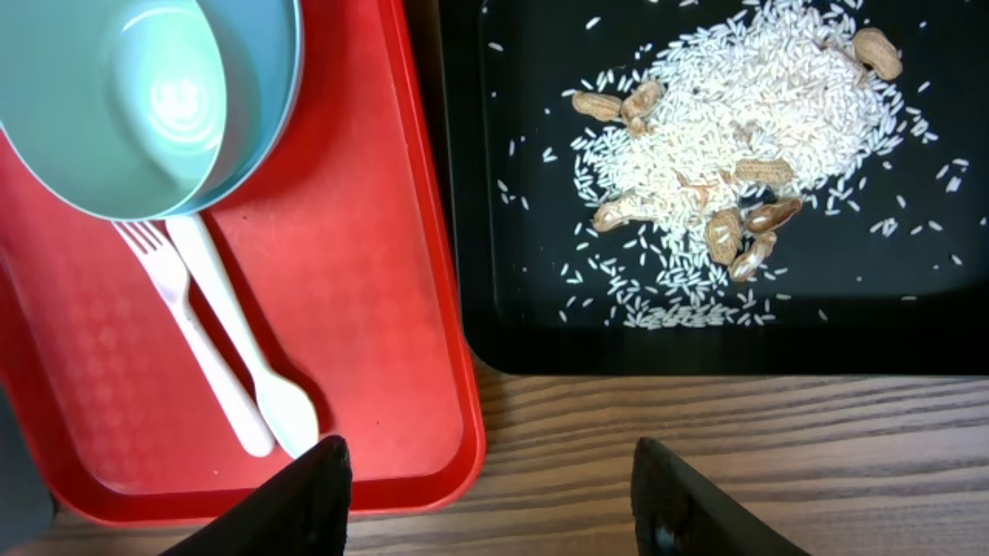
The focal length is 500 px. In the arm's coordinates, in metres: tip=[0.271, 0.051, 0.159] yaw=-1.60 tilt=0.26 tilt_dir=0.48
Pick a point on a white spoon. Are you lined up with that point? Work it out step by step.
White spoon: at (286, 408)
Going straight down, the gripper lands at: (533, 279)
Offset right in the picture ≈ -0.140 m
Offset up in the picture ≈ -0.079 m
Picture right, in the arm's axes = (cos(yaw), sin(yaw)) = (cos(-1.60), sin(-1.60)) = (-0.029, -1.000)
Picture up, in the arm's axes = (-sin(yaw), cos(yaw)) = (1.000, -0.029)
Move = offset right · picture right + offset up · picture up = -0.140 · (-0.029, -1.000) + (-0.079) · (1.000, -0.029) = (-0.075, 0.142) m
New position = tip + move = (0.271, 0.051) + (-0.075, 0.142) = (0.196, 0.193) m
Distance to move = √((-0.075)² + 0.142²) = 0.161 m
Lined up (within 0.02 m)? 0.161 ≥ 0.02, so no
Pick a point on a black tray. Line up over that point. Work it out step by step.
Black tray: at (884, 334)
Going straight down, the gripper lands at: (533, 279)
Offset right in the picture ≈ 0.166 m
Offset up in the picture ≈ -0.021 m
Picture right, in the arm's axes = (cos(yaw), sin(yaw)) = (cos(-1.60), sin(-1.60)) = (-0.029, -1.000)
Picture up, in the arm's axes = (-sin(yaw), cos(yaw)) = (1.000, -0.029)
Move = offset right · picture right + offset up · picture up = 0.166 · (-0.029, -1.000) + (-0.021) · (1.000, -0.029) = (-0.026, -0.165) m
New position = tip + move = (0.271, 0.051) + (-0.026, -0.165) = (0.245, -0.114) m
Distance to move = √((-0.026)² + (-0.165)²) = 0.167 m
Already lined up (within 0.02 m)? 0.167 ≥ 0.02, so no
